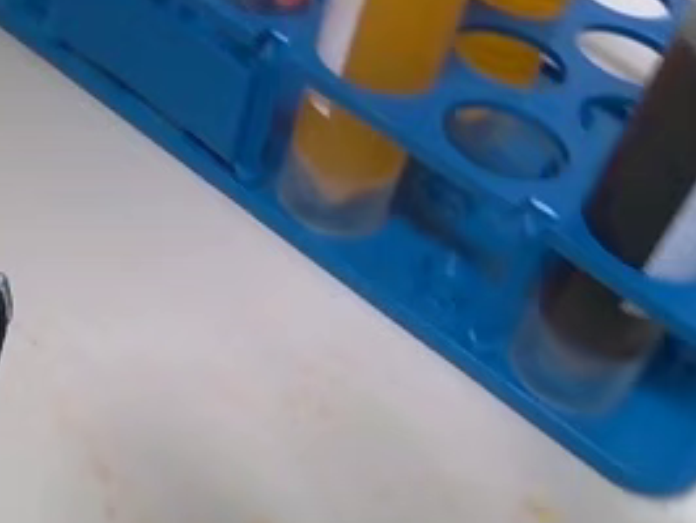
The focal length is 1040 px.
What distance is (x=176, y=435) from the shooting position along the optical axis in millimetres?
200

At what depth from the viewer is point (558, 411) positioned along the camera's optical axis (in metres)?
0.224

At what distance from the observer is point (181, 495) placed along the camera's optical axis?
0.625 ft

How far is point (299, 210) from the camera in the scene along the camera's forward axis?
245mm

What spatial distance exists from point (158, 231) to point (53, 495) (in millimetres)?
77

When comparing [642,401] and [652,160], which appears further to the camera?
[642,401]

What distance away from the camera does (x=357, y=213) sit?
0.241 metres

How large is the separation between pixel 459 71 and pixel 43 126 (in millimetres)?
105

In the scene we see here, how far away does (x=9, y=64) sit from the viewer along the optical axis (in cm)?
27.2

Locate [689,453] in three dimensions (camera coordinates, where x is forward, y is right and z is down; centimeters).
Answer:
(22.4, 7.2, 4.1)

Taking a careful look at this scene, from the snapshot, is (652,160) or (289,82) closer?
(652,160)

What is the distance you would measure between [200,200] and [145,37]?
42 millimetres

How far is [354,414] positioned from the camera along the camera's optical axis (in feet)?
0.709

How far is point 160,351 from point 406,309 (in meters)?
0.057

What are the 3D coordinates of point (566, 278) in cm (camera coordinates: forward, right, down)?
(21.1, 4.4, 0.3)

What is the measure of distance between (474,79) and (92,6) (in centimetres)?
9.7

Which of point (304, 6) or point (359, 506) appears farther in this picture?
point (304, 6)

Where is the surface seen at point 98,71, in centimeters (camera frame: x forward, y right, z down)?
(26.6, -6.5, -5.0)

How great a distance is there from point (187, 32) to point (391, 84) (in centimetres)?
5.4

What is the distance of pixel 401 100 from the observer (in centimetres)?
22.0

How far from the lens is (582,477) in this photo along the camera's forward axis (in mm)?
221
